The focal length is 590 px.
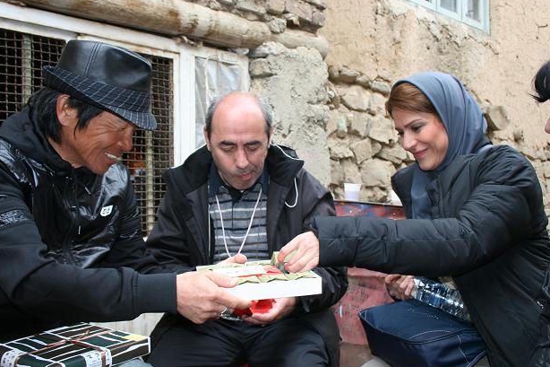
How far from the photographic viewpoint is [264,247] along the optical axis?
9.13 feet

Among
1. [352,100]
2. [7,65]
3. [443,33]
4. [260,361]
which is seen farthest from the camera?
[443,33]

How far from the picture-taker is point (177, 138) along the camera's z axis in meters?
3.93

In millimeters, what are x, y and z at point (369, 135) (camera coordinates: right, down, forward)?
(851, -436, 5321)

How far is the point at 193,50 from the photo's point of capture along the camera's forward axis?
3.96 meters

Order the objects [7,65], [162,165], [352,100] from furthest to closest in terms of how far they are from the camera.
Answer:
[352,100], [162,165], [7,65]

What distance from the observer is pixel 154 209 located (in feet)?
12.7

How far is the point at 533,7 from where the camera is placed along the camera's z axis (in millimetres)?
7286

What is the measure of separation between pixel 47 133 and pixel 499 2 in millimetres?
6022

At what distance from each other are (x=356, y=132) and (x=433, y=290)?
289cm

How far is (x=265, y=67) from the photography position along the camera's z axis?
13.7 ft

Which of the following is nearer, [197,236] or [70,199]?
[70,199]

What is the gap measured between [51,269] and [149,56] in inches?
84.9

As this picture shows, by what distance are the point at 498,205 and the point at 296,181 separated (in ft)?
3.33

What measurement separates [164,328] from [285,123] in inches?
78.9

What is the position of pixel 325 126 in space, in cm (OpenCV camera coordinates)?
(39, -43, 453)

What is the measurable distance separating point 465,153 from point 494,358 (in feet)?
2.73

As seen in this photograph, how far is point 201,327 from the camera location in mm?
2608

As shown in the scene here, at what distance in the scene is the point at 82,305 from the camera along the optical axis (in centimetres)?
191

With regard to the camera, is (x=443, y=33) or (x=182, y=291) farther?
(x=443, y=33)

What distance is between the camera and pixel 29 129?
216 centimetres

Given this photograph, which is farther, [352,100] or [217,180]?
[352,100]

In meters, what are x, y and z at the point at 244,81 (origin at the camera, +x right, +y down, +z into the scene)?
(-0.22, -0.72, 4.17)
